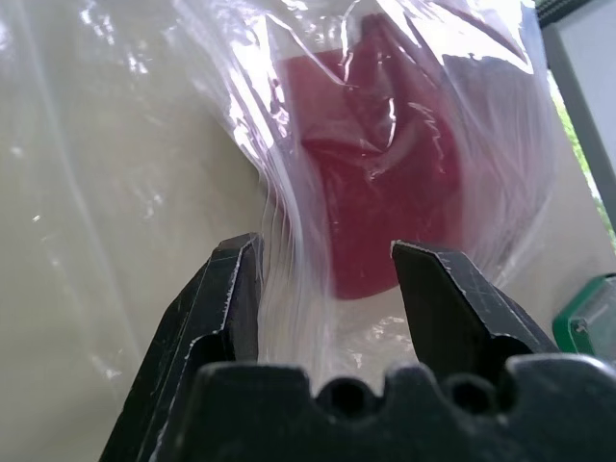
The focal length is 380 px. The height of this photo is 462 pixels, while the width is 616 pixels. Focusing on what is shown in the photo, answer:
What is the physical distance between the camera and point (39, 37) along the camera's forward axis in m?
0.150

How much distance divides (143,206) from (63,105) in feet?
0.163

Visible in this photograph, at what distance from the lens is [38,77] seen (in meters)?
0.146

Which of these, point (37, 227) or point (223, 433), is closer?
point (223, 433)

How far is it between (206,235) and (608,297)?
1.195 feet

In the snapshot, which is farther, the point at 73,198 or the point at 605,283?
the point at 605,283

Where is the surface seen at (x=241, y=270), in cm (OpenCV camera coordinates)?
(-1.3, 0.8, 7.8)

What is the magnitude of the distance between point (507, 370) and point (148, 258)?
13.1cm

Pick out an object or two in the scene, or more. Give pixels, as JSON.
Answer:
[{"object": "cap", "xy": [384, 173]}]

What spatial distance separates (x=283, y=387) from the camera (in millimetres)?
57

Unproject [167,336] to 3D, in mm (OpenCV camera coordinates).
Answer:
(-23, 18, 64)

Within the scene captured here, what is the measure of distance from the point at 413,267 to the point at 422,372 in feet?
0.103

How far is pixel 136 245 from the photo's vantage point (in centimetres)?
14.9

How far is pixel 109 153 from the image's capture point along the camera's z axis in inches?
6.06

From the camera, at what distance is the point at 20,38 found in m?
0.146

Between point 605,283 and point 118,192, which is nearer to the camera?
point 118,192

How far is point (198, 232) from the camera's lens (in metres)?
0.164

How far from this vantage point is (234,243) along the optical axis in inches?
3.54
